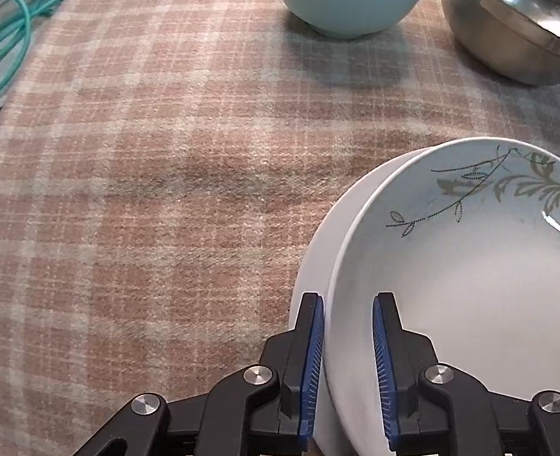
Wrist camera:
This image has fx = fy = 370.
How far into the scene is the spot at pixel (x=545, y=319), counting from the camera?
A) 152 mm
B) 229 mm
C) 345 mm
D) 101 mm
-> A
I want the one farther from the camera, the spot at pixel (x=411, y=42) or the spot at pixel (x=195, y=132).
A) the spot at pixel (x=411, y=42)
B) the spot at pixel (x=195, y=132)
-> A
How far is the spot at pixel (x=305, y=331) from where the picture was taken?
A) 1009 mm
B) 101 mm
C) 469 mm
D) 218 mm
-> B
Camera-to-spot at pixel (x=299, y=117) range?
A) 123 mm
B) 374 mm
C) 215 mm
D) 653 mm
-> C
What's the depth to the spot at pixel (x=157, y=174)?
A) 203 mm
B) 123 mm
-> A
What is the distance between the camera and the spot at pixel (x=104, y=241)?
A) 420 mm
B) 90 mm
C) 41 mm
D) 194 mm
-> D
